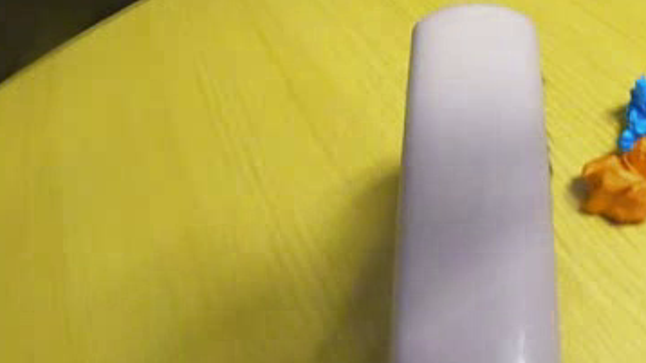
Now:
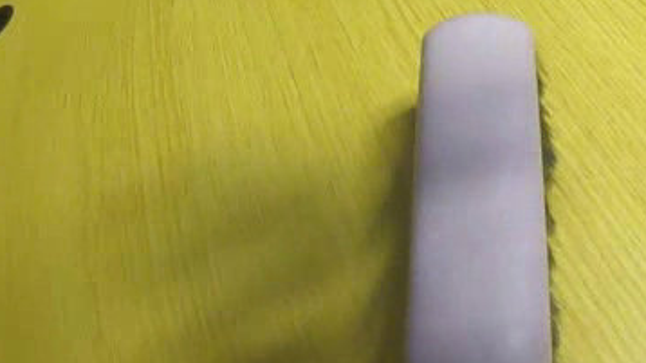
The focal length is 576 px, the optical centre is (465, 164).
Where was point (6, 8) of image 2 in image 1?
out of view
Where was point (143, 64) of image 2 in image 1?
[41, 345]
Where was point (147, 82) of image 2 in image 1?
out of view
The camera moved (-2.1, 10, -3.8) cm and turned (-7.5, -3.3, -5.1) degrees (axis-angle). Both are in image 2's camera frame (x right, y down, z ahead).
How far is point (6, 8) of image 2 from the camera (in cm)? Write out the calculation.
Same point in image 1: out of view, so can't triangulate
Estimated depth ≈ 30.2 cm
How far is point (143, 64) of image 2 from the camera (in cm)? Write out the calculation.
Same point in image 1: (41, 345)
Lens distortion: too large to triangulate
Estimated depth ≈ 24.3 cm
